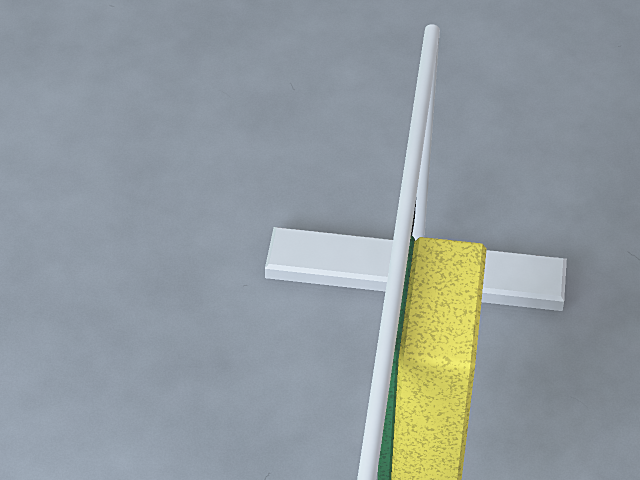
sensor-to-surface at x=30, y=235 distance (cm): 92.9
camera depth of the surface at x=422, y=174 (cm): 84.5
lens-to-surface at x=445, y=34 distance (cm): 103.6
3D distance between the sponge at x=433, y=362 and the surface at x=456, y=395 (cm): 2.2
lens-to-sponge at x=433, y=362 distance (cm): 66.3
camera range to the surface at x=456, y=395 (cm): 67.6
